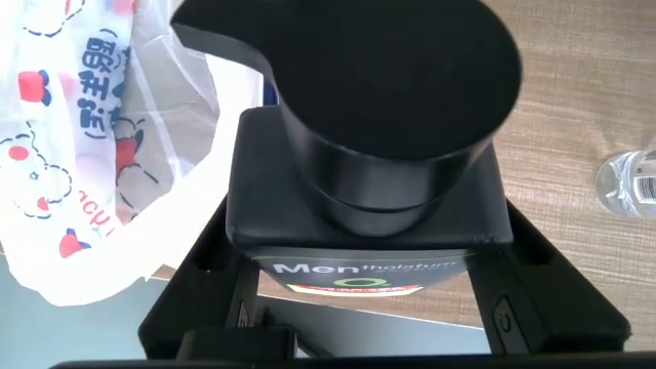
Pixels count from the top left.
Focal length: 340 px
1. Can you tell how far the surface at (606, 264) is from the camera? A rough figure will do.
30 cm
2. Can you tell how far the surface at (249, 211) is from the camera? A rough figure will do.
7 cm
3. Can you tell how far the surface at (548, 222) is from the camera? A rough figure will do.
30 cm
4. Can you tell how far the surface at (580, 304) is from the camera? A rough figure will do.
7 cm
